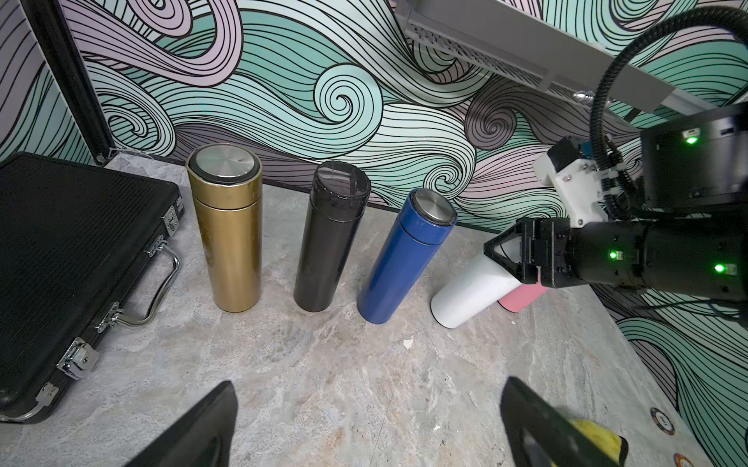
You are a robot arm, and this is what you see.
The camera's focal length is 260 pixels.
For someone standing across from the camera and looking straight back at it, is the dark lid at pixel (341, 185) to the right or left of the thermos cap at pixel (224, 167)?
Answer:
left
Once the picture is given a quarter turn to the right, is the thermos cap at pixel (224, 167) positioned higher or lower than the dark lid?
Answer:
higher
